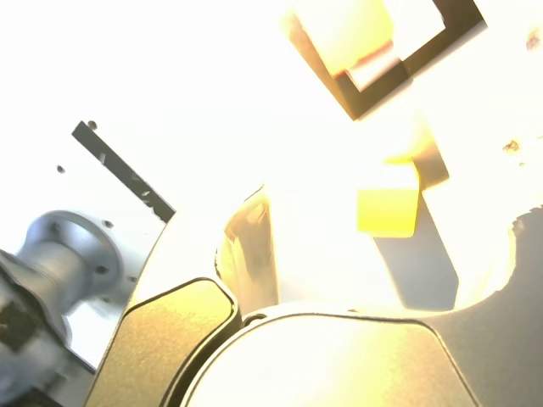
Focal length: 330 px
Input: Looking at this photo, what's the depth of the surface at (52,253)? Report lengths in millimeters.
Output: Roughly 321 mm.
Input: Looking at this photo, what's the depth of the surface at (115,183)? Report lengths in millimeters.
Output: Roughly 306 mm.
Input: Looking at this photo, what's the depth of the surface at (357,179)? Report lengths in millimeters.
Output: Roughly 257 mm.
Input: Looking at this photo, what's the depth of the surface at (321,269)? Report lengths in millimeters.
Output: Roughly 305 mm.
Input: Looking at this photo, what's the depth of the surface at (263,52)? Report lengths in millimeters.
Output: Roughly 229 mm.
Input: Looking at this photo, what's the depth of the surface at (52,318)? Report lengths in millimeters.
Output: Roughly 287 mm.
